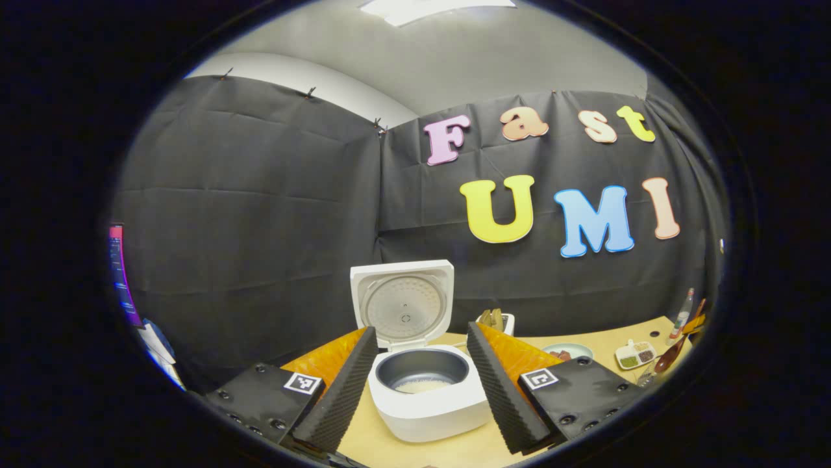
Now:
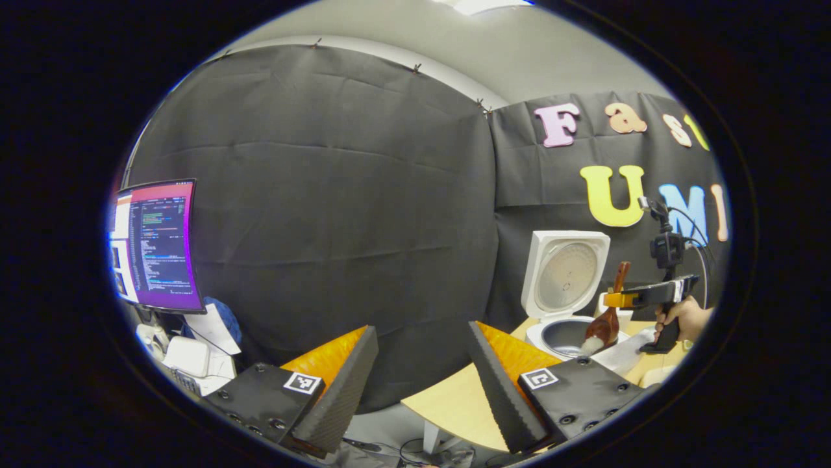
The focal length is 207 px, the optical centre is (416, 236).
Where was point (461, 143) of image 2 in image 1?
[341, 169]
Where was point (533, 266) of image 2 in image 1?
[356, 302]
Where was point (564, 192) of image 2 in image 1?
[443, 211]
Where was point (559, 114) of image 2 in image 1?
[448, 128]
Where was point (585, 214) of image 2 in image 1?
[465, 232]
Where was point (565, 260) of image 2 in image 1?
[393, 294]
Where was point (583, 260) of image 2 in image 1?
[419, 292]
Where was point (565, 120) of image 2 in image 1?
[452, 134]
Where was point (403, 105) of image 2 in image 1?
[283, 137]
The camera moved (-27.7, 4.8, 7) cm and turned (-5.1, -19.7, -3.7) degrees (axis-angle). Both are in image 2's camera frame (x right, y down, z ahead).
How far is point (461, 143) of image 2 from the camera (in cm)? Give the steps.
In image 1: (341, 169)
Lens distortion: too large to triangulate
Estimated depth ≈ 107.3 cm
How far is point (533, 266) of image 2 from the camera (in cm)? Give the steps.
In image 1: (356, 302)
Lens distortion: too large to triangulate
Estimated depth ≈ 43.9 cm
